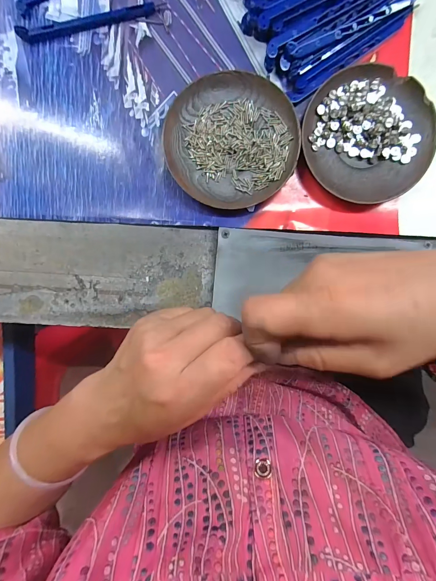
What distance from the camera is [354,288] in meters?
0.139

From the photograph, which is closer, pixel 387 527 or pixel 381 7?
pixel 387 527

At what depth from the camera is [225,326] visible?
176 mm

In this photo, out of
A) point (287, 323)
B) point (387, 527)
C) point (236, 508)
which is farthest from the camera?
point (236, 508)

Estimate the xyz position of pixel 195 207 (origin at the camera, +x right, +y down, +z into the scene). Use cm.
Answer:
(-2.1, -7.8, 26.4)

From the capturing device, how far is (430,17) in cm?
24.3

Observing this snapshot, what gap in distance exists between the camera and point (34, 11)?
249 millimetres

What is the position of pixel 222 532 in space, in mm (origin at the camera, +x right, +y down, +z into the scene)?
(3, 165, 206)

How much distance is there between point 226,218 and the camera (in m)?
0.265

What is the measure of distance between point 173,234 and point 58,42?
0.203 meters

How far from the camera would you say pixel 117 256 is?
0.274 metres

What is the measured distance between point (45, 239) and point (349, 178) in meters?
0.288

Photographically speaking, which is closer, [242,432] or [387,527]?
[387,527]

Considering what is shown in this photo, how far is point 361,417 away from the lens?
0.341m

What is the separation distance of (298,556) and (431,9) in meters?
0.454

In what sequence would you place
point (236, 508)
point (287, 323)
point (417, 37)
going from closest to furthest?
point (287, 323)
point (236, 508)
point (417, 37)

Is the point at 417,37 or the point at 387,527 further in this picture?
the point at 417,37

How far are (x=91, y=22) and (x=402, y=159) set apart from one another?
0.308 m

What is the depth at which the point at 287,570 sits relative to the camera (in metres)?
0.198

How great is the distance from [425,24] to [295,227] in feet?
0.709

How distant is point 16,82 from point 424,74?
1.226 feet

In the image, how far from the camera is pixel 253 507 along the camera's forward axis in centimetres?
22.4

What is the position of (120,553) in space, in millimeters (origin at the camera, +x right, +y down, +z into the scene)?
(-65, 173, 200)
